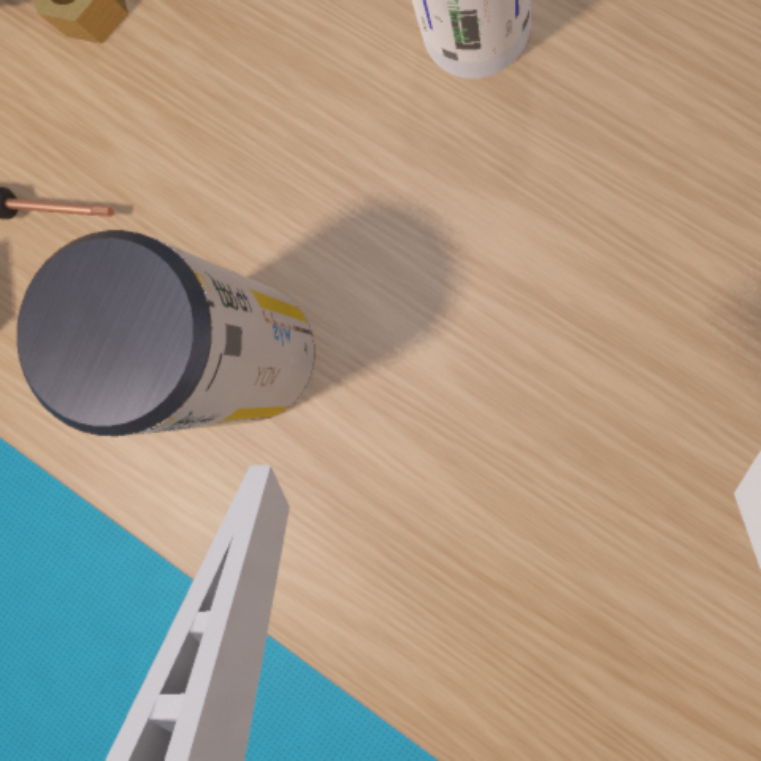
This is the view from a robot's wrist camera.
Give me the fingertip distance to the surface at (160, 417). Use metres. A rough figure will do. Reply in plain English.
Close to 0.15 meters.
How much more forward travel do the fingers need to be level with the can @ (157, 340) in metres? A rough figure will do. Reply in plain English.
The can @ (157, 340) is 0.09 meters ahead.
How far forward until the jaws are level with the screwdriver @ (10, 205) in metres? A rough figure will do. Reply in plain English.
I'd say 0.23 meters.
Should the jaws be shifted right to match up with the can @ (157, 340)?
No
Need the left-right offset of the screwdriver @ (10, 205) wrt the fingertips. Use metres. A rough figure will do. Reply in plain English.
From here, 0.25 meters to the left.
how far forward must the claw go to be level with the surface at (652, 298)
Use metres. A rough figure will do. Reply in plain English.
0.16 meters forward.
The gripper tips — how far from the surface at (386, 416) in metres? A rough figure will do. Reply in plain English.
About 0.20 meters.
